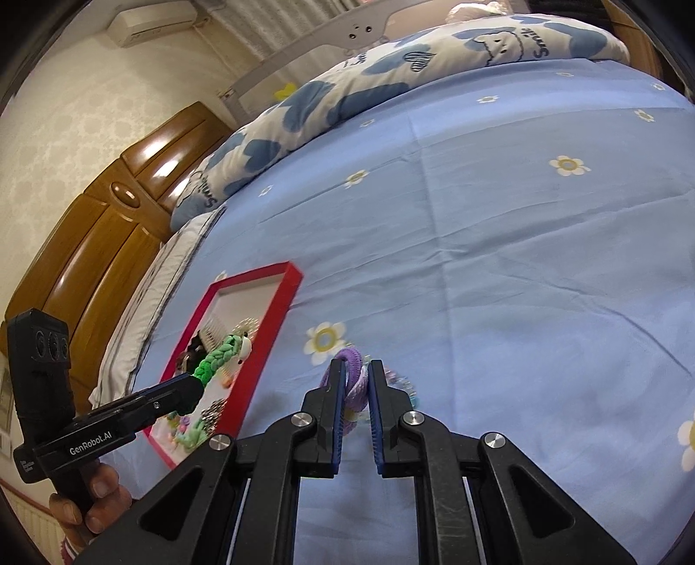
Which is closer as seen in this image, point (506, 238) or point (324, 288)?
point (506, 238)

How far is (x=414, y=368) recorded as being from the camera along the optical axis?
0.607 feet

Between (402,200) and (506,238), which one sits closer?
(506,238)

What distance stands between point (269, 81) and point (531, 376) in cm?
182.6

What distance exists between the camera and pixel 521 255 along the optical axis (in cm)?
18.9

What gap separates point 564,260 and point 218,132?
1839mm

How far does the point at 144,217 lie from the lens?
0.888m

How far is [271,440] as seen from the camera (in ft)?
0.228

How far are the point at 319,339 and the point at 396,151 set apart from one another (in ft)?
1.146

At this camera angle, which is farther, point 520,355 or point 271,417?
point 271,417

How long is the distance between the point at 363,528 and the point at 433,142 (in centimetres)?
48.3

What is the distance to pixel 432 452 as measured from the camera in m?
0.064

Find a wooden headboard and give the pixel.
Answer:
[87,244]

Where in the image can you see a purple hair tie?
(354, 363)

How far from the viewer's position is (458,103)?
1.399 feet

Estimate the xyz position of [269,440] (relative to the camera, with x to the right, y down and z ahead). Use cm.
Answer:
(-2.5, 4.2, 7.0)

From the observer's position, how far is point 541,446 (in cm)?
10.7

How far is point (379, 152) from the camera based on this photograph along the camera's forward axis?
441mm

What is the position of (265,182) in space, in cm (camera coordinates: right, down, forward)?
(-26.2, -34.7, 72.0)
